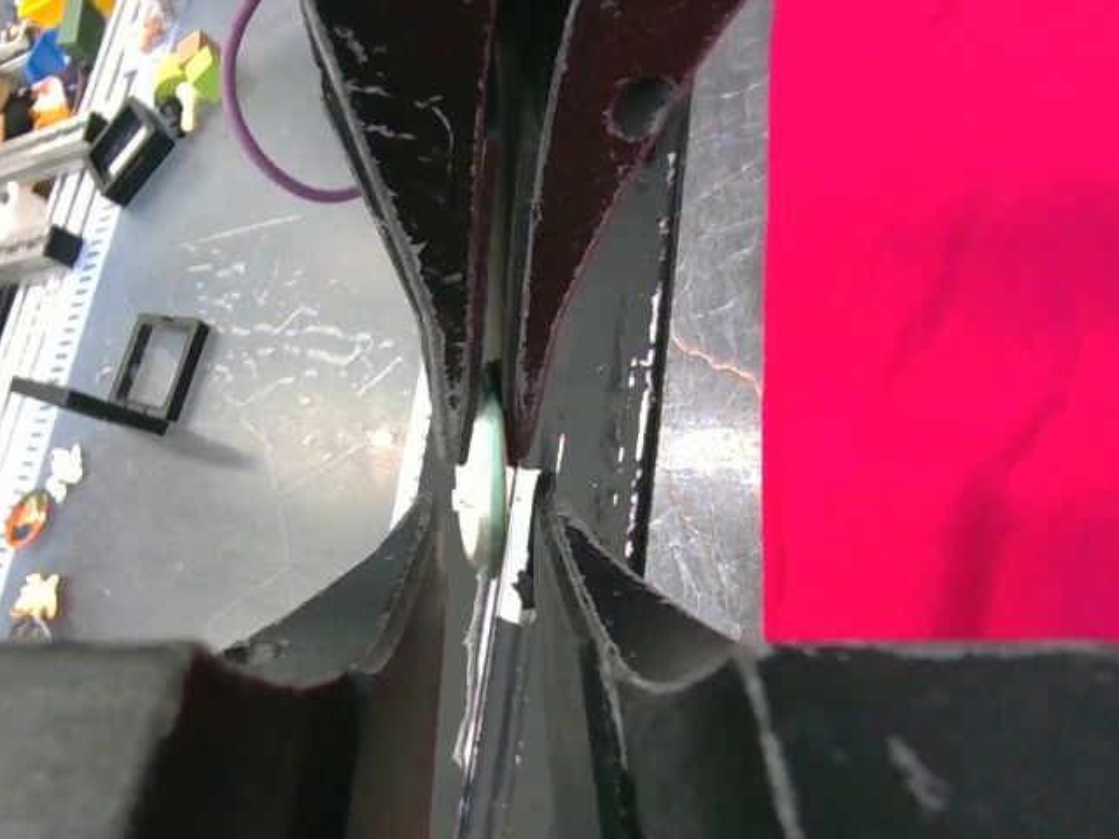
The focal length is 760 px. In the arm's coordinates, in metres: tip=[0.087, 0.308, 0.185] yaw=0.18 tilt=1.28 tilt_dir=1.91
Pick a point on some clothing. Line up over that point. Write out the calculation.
Clothing: at (1004, 240)
Going straight down, the gripper lands at: (490, 507)
Error right in the picture ≈ 0.123 m
Error up in the picture ≈ 0.124 m
Picture right, in the arm's axes = (cos(yaw), sin(yaw)) = (cos(0.18), sin(0.18)) = (0.984, 0.179)
Picture up, in the arm's axes = (-sin(yaw), cos(yaw)) = (-0.179, 0.984)
Move = error right × picture right + error up × picture up = 0.123 × (0.984, 0.179) + 0.124 × (-0.179, 0.984) = (0.099, 0.144) m
New position = tip + move = (0.087, 0.308) + (0.099, 0.144) = (0.186, 0.452) m
Distance to move = √(0.099² + 0.144²) = 0.175 m
Lined up already (within 0.02 m)? 0.175 ≥ 0.02, so no
